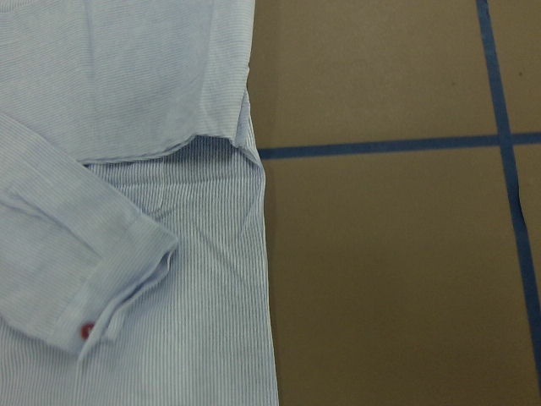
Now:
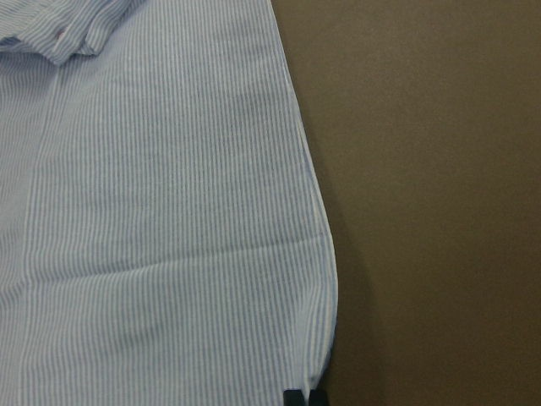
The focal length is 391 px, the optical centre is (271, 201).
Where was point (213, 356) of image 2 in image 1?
out of view
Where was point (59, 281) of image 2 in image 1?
out of view
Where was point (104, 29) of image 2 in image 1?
[121, 318]
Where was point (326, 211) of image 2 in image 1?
out of view
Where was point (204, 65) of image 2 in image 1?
[209, 383]
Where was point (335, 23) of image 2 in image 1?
[320, 365]
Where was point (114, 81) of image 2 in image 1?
[132, 384]
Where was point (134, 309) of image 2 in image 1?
out of view
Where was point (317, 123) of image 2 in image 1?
out of view
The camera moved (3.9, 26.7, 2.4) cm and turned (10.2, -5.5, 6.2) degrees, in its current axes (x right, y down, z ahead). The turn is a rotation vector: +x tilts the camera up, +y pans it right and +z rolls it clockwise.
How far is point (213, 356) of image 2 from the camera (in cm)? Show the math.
Same point in image 1: out of view, so can't triangulate
Estimated depth: about 17.3 cm
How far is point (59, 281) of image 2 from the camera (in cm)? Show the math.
Same point in image 1: out of view, so can't triangulate
Estimated depth: about 20.1 cm
